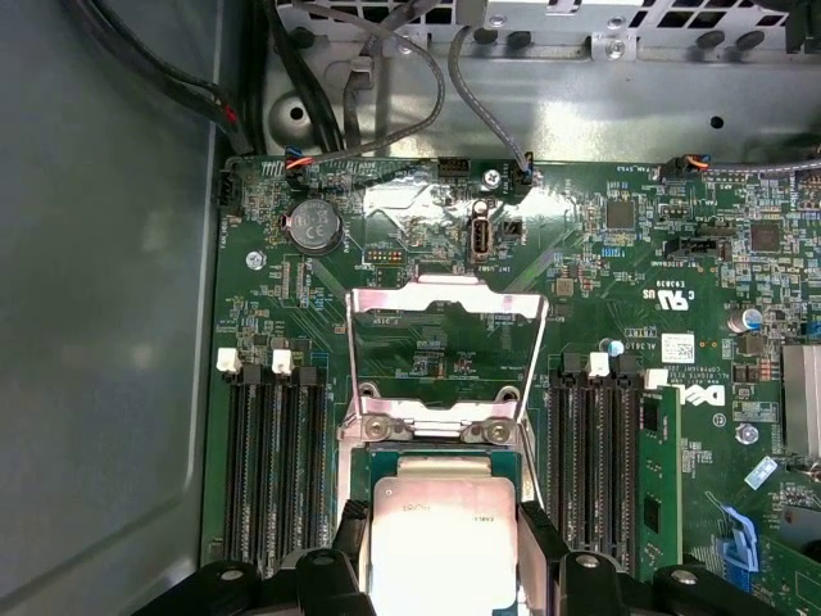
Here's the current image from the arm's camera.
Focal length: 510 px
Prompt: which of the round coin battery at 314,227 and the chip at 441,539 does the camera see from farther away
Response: the round coin battery

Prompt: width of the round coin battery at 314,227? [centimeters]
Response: approx. 2.1 centimeters

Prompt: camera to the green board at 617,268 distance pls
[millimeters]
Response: approx. 203 millimeters

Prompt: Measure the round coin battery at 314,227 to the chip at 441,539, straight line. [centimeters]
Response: approx. 12.2 centimeters

